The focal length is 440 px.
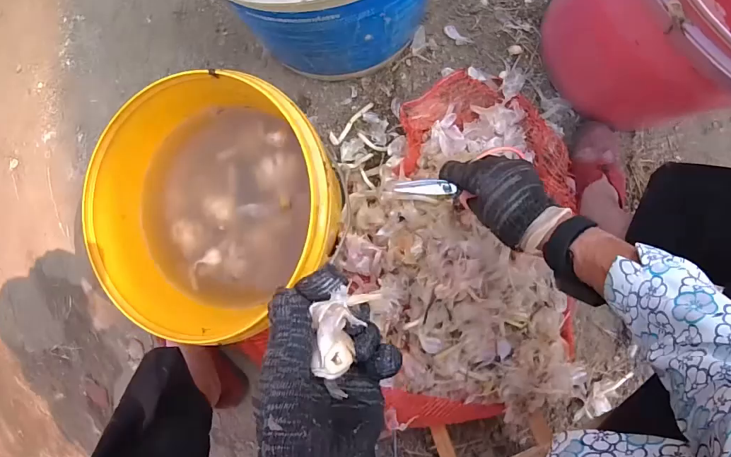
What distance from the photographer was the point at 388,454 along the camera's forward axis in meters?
0.616

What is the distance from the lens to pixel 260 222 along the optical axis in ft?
1.628

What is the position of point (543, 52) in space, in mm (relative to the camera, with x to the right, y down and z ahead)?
(260, -273, 583)

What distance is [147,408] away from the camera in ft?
1.226

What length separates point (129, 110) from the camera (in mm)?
386

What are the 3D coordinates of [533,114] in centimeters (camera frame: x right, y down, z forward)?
(24.2, -17.1, 59.2)

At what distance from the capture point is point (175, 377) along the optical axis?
1.396ft

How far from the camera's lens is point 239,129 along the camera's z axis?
0.485 meters

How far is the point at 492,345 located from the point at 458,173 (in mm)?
263

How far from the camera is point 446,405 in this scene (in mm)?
545

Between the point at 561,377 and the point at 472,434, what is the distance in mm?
178

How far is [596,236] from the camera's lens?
0.353 m

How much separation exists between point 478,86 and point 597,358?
0.463 metres

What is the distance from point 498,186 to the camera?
16.33 inches

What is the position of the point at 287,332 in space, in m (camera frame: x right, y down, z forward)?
(-0.045, 0.058, 0.240)

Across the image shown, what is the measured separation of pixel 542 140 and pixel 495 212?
244 millimetres
